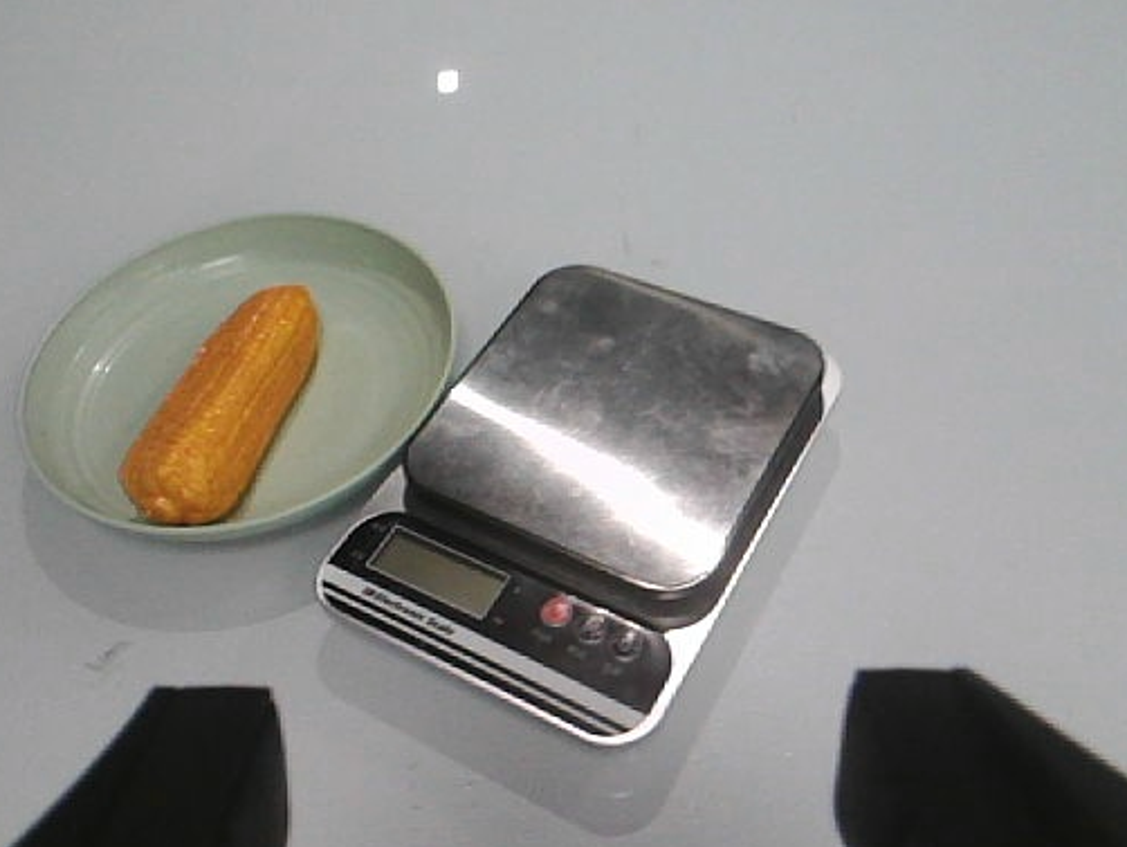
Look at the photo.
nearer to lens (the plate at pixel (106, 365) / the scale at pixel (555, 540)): the scale
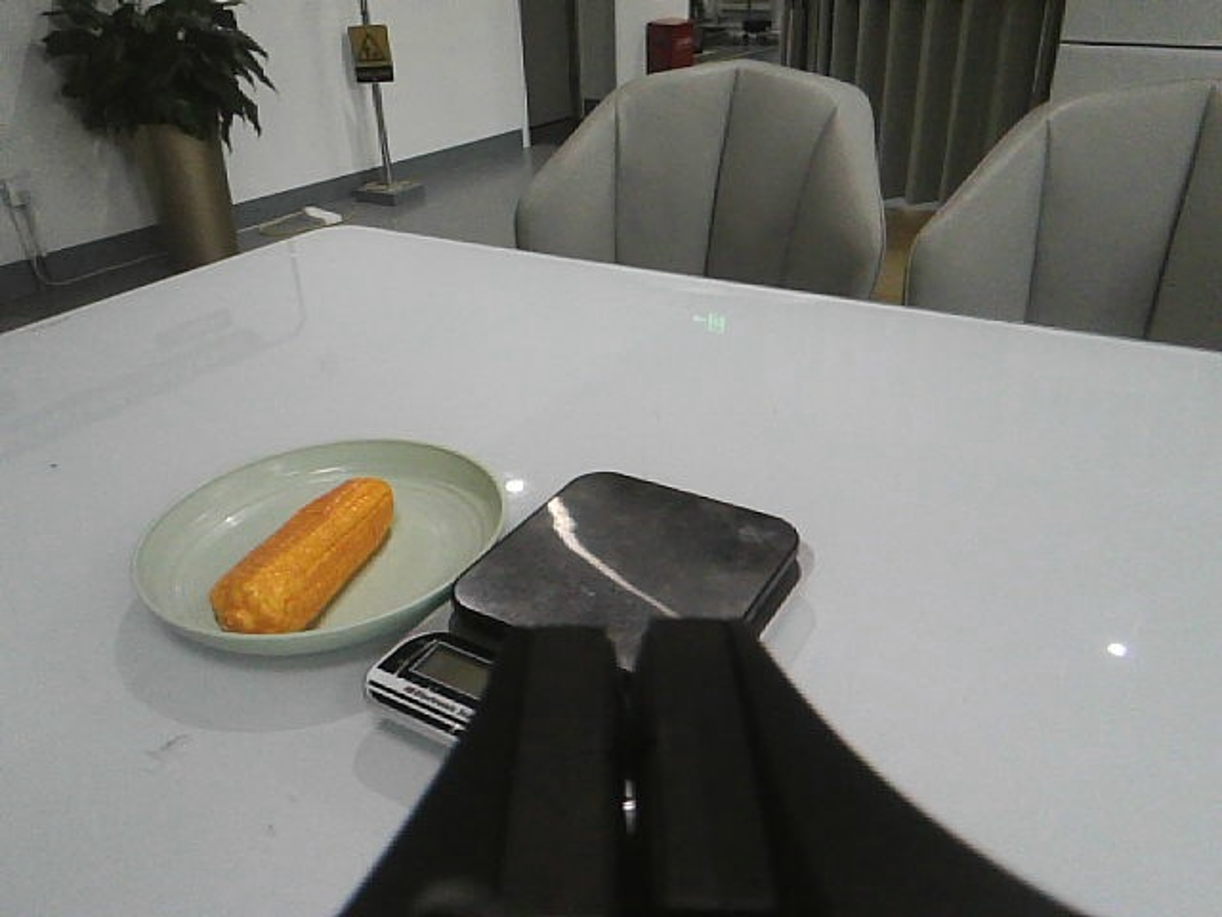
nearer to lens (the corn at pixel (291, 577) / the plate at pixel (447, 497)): the corn
